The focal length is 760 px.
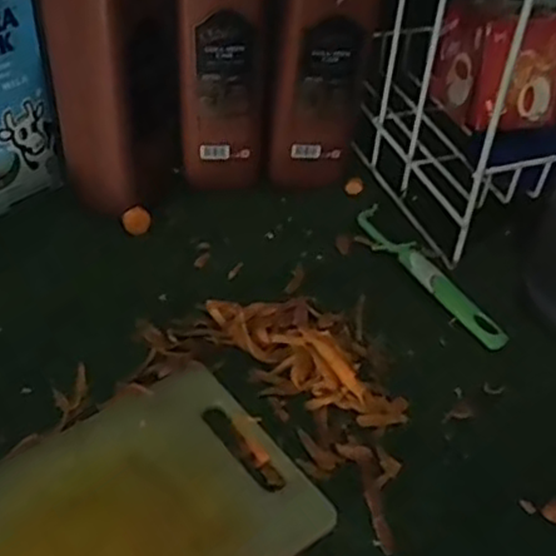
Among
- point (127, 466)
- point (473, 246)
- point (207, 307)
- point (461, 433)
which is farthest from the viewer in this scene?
point (473, 246)

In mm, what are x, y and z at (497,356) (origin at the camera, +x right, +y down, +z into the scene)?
(157, 56, 562)

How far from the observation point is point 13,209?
66.1 centimetres

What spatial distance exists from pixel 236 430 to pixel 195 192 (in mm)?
272

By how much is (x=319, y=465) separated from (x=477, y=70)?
14.13 inches

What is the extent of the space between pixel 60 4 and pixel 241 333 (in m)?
0.275

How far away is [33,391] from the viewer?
19.95 inches

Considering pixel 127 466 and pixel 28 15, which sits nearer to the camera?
pixel 127 466

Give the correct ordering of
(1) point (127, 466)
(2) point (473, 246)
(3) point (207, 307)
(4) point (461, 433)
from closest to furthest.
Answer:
1. (1) point (127, 466)
2. (4) point (461, 433)
3. (3) point (207, 307)
4. (2) point (473, 246)

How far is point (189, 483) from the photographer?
1.482 ft

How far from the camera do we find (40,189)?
66.5cm

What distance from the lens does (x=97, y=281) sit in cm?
59.8

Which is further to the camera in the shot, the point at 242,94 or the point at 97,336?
the point at 242,94

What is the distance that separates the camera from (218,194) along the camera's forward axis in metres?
0.690

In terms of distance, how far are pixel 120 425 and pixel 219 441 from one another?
0.064 metres

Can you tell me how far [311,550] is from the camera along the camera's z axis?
437mm

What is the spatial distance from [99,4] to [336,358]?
0.303 m

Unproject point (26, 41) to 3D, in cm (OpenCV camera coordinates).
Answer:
(-20.4, -19.1, 60.2)

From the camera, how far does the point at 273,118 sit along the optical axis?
0.659 m

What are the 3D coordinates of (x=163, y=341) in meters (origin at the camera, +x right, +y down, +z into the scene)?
(-0.083, 0.046, 0.544)

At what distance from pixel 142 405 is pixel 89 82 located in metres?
0.257

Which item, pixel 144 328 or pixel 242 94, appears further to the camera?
pixel 242 94

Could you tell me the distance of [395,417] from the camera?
1.662 ft
